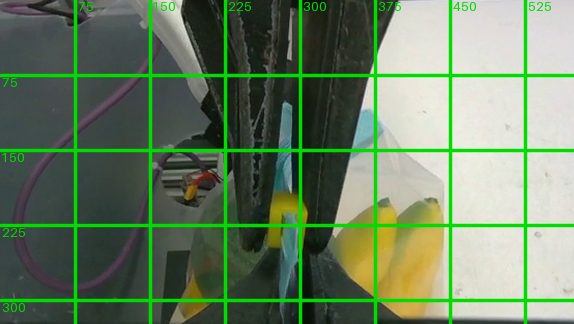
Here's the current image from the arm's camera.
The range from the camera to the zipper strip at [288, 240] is 3.9in.
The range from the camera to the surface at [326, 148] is 3.7in.
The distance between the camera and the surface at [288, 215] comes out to 3.8in.
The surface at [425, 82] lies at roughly 22.0in from the camera.
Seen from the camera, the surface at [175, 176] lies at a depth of 19.3in.
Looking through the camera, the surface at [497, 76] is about 22.1in away.
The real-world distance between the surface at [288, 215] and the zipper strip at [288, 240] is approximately 0.2in.
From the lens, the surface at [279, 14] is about 3.4in away.
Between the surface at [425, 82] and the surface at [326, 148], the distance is 19.8in.
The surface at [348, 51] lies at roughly 3.5in from the camera.
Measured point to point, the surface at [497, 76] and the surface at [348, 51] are 21.4in apart.
